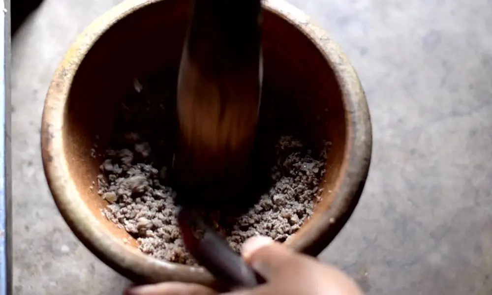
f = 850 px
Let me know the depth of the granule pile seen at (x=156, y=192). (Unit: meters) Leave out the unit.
0.462
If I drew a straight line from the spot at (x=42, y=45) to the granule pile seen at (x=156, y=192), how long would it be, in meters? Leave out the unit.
0.227
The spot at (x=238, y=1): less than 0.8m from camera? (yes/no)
Yes.
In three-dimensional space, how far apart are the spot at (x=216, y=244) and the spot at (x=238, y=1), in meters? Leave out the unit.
0.118
